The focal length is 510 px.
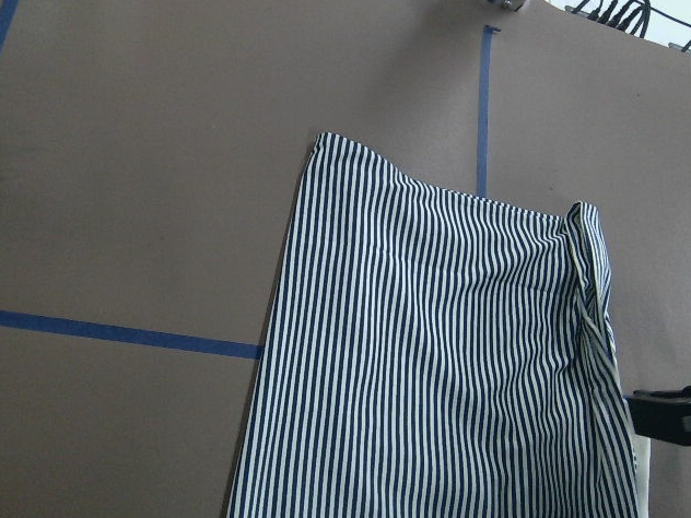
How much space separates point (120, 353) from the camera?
1.118ft

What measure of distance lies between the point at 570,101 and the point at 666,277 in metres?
0.197

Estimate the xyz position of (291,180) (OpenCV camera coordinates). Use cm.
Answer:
(-4.3, -6.3, 40.9)

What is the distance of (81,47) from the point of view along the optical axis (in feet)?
1.270

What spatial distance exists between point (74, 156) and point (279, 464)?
263 mm

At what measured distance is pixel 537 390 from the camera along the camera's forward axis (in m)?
0.415

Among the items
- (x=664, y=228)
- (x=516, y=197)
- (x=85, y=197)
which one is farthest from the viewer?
(x=664, y=228)

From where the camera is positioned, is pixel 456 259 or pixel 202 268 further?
pixel 456 259

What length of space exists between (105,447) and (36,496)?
4.6cm

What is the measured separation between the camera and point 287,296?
379 mm

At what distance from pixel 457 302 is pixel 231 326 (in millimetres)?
183

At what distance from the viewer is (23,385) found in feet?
1.051

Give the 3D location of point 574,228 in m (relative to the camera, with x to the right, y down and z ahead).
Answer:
(0.207, -0.027, 0.460)

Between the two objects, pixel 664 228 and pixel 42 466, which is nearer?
pixel 42 466

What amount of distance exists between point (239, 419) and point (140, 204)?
16.9 cm

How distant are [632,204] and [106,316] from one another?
1.579 ft

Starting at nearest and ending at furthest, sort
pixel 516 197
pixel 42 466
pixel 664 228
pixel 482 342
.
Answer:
pixel 42 466
pixel 482 342
pixel 516 197
pixel 664 228

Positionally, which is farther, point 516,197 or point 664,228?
point 664,228

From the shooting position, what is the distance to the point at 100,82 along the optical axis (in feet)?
1.261

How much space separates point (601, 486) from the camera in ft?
1.310

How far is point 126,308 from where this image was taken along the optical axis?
349mm

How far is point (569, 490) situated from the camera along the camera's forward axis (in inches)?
15.66

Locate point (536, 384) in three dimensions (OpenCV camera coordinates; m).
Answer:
(0.156, 0.103, 0.417)
